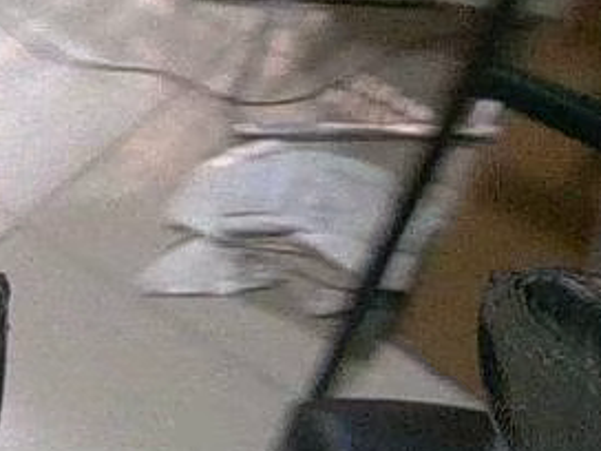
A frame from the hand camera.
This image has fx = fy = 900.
Let me know the depth of the surface at (520,352).
(A) 0.181 m
(B) 0.054 m
(C) 0.099 m
(D) 0.030 m
(C)
I need to know: is the surface at (58,208) over 0.79 m from the camera?
(A) No
(B) Yes
(B)
depth of the surface at (113,189)
(A) 1.894 m
(B) 1.111 m
(B)
Estimate how far from the lens the surface at (270,345) is.
(A) 2.478 m
(B) 1.579 m
(C) 1.007 m
(D) 3.888 m
(C)
What's the depth of the surface at (164,332) in this frame?
(A) 0.986 m
(B) 0.520 m
(A)
